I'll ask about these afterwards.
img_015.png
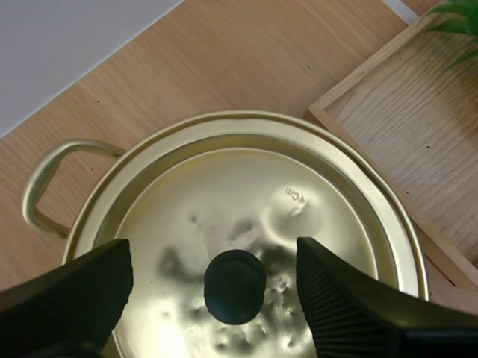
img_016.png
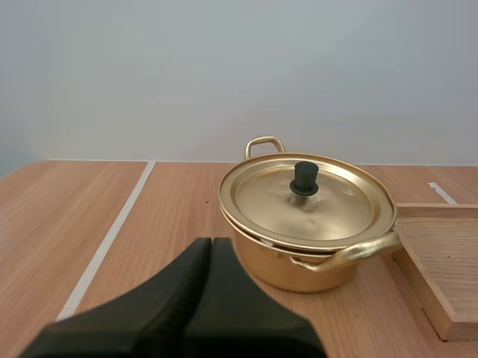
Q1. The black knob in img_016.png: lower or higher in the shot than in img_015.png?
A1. higher

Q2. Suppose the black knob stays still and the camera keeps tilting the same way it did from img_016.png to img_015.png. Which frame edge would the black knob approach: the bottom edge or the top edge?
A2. the bottom edge

